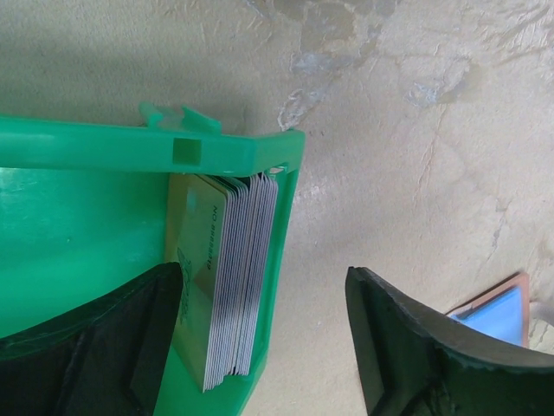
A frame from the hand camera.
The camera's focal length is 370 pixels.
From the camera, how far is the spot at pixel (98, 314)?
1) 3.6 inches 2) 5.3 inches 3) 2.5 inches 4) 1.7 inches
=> 1) 3.6 inches
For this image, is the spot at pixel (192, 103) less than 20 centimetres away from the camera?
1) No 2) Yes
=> 2) Yes
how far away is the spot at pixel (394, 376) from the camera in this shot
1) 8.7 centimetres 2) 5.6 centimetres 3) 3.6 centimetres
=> 1) 8.7 centimetres
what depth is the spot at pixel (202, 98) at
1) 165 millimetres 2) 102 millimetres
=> 1) 165 millimetres
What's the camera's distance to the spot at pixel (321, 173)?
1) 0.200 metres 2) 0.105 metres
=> 1) 0.200 metres
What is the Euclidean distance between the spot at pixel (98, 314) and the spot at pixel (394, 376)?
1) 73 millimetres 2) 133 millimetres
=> 1) 73 millimetres
